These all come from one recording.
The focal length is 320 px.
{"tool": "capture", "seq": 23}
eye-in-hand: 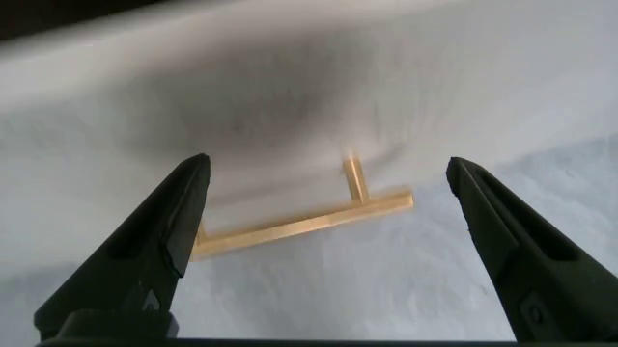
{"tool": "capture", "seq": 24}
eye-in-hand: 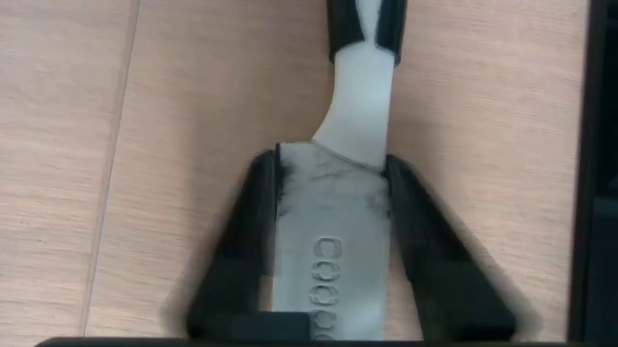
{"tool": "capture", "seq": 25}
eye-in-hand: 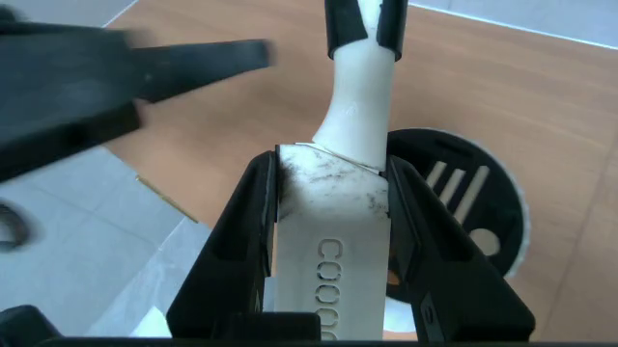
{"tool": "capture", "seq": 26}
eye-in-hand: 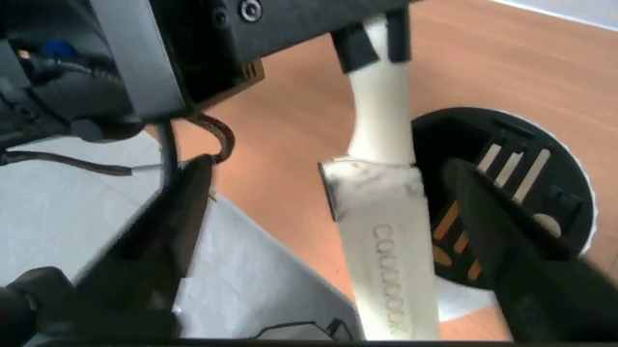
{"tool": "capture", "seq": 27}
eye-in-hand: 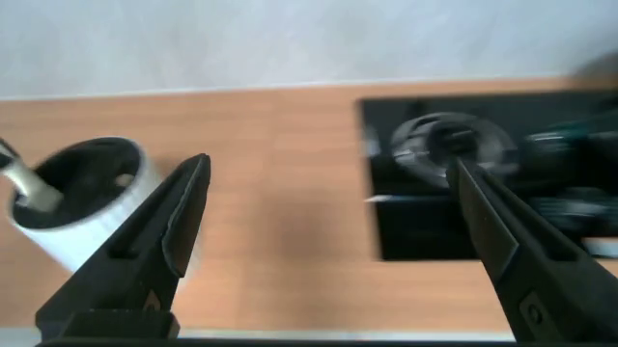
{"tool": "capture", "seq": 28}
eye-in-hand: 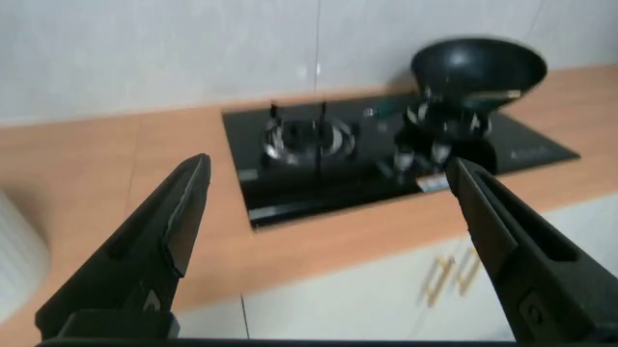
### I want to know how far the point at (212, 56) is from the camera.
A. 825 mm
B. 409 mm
A.

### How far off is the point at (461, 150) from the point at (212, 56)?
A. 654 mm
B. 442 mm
A.

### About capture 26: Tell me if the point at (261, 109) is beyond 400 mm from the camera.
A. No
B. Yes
B.

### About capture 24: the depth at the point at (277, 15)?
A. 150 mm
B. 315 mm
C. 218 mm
A.

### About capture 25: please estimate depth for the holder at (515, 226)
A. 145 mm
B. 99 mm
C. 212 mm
C.

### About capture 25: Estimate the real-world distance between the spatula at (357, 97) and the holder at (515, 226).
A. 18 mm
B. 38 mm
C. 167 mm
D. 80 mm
C.

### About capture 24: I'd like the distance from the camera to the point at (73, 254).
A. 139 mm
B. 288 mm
A.

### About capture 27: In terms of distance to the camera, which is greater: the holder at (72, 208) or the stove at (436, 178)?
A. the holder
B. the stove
B.

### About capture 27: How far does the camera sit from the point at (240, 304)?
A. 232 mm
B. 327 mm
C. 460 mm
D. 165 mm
C.

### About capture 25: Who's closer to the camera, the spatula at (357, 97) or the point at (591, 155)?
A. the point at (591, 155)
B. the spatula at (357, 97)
B.

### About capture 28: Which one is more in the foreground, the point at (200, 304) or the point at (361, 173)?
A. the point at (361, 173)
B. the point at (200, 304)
B.

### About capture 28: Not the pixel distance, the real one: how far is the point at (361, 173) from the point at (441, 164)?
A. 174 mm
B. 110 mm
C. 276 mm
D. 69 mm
A.

